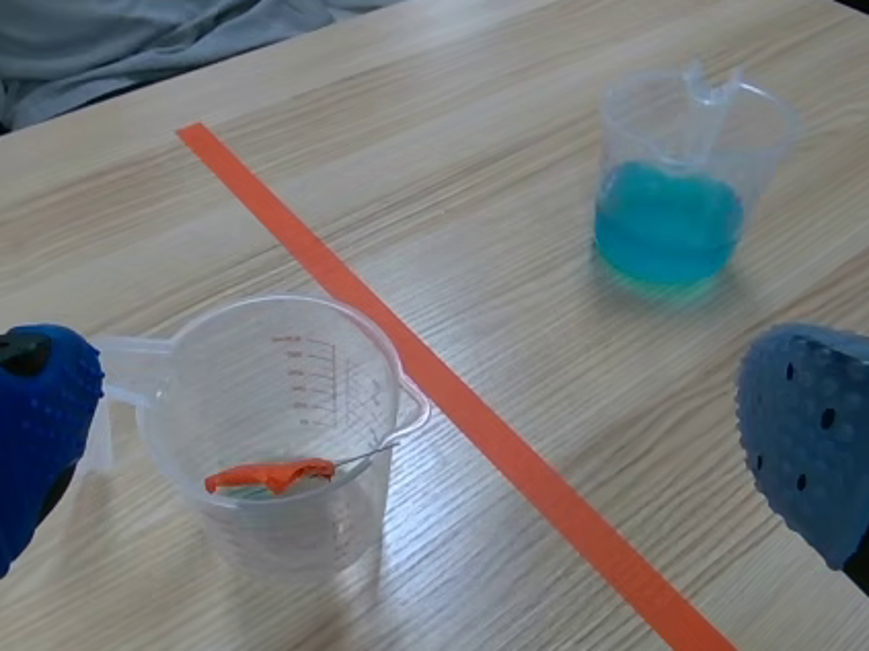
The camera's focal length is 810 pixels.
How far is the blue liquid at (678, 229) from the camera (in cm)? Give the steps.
True span ≈ 7.4 cm
Edges: (596, 212), (737, 241)
Span in the image = sqrt((737 - 596)^2 + (241 - 212)^2) = 144 px
Distance = focal length * true span / span in the image = 810 * 7.4 / 144 = 41.6 cm
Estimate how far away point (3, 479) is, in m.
0.092
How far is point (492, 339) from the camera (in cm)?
41.3
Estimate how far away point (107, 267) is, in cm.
44.6
